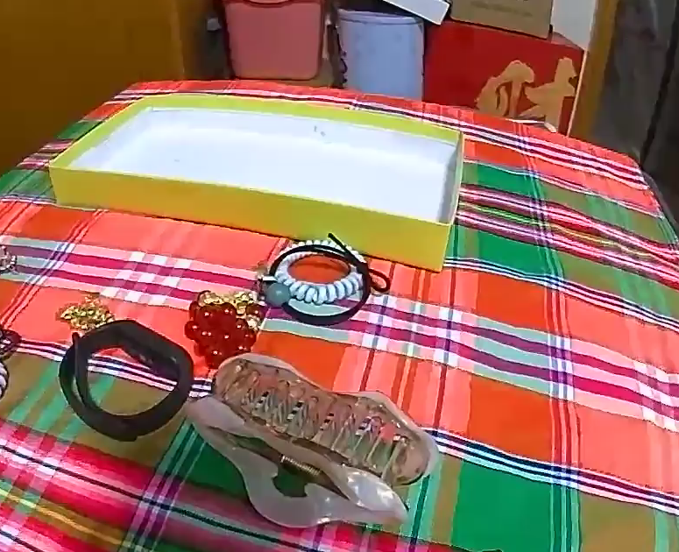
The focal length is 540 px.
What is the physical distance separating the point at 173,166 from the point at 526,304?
0.913 ft

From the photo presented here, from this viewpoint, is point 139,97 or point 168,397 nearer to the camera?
point 168,397

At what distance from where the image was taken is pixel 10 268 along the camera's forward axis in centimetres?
30.5

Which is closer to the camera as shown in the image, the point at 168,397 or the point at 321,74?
the point at 168,397

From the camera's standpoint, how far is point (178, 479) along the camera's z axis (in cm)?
19.9

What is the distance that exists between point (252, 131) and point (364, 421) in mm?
340

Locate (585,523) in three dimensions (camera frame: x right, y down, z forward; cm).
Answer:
(11.2, 9.8, 20.0)

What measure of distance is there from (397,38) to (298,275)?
3.129 ft

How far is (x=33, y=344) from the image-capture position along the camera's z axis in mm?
254

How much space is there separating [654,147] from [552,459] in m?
1.96

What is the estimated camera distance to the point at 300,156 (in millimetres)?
428

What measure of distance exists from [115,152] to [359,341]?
28.3 centimetres

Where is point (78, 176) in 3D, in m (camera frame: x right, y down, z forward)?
(-0.178, -0.078, 0.346)

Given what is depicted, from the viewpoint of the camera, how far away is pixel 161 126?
0.47 m

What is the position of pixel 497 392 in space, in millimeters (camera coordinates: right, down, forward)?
(79, 53, 253)

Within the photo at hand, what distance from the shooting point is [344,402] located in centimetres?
18.7

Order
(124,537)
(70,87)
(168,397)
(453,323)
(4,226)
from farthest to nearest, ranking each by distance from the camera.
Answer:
(70,87), (4,226), (453,323), (168,397), (124,537)

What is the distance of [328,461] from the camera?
169mm

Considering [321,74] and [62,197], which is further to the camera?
[321,74]

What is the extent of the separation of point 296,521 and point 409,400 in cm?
8.1

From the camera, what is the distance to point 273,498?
0.19 metres

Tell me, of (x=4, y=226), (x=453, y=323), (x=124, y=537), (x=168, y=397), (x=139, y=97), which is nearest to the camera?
(x=124, y=537)

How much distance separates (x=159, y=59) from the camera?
2.760 ft
